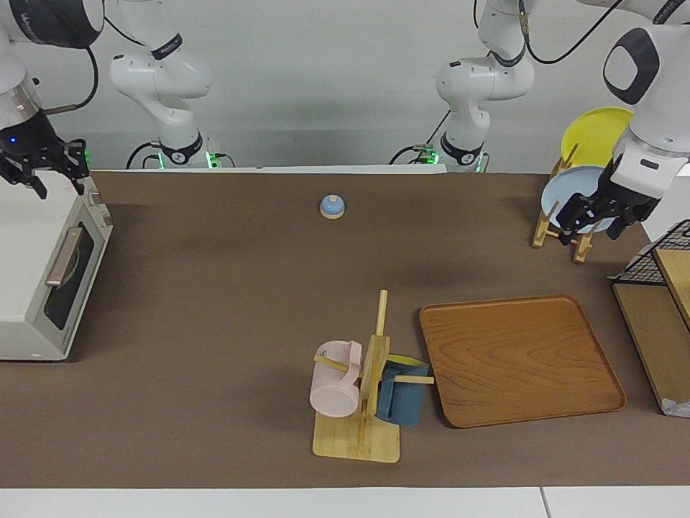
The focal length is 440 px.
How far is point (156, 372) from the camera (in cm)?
90.3
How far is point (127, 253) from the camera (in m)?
1.071
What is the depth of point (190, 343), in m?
0.942
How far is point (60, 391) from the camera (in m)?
0.875
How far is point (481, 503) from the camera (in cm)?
77.3
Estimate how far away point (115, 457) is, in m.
0.808
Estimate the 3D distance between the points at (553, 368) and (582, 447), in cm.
15.4
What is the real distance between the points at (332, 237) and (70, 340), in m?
0.622
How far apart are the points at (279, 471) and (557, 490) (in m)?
0.496
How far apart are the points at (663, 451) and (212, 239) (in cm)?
103.9
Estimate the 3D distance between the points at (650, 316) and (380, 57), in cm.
119.8
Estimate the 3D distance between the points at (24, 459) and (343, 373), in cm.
61.4
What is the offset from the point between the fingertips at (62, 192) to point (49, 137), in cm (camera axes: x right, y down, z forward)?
4.6, -6.3, -10.9
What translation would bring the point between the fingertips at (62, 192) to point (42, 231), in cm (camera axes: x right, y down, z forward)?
-9.9, 5.9, 10.3
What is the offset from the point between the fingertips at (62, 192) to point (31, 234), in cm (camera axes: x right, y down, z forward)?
-11.5, 6.5, 9.7
